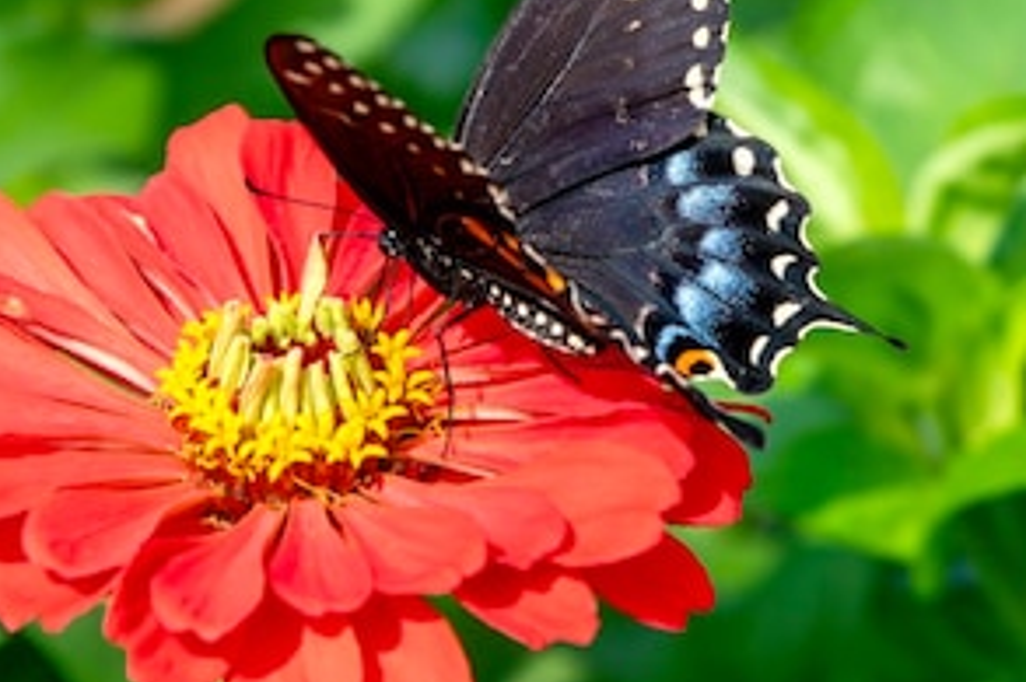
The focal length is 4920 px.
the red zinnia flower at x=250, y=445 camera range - 17.0in
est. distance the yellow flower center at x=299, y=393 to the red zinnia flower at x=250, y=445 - 0.3in
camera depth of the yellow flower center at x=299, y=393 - 17.1in
